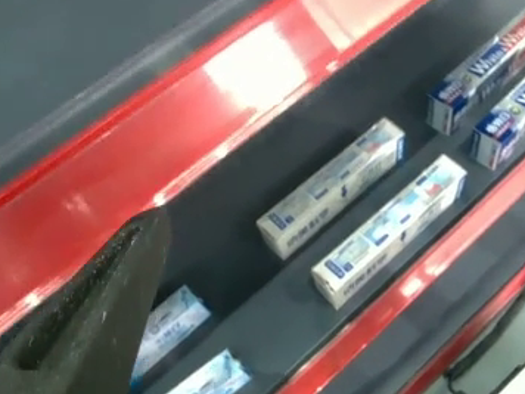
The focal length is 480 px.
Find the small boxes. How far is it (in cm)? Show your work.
Location: (393, 227)
Edge pixels: (322, 291), (461, 166)
Apparent size = sqrt((461 - 322)^2 + (291 - 166)^2) = 187 px
Actual size: about 23.4 cm
Depth = focal length * actual size / apparent size = 480 * 23.4 / 187 = 60.1 cm
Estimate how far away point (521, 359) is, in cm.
104.2
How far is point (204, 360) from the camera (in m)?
0.562
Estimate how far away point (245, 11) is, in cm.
19.9
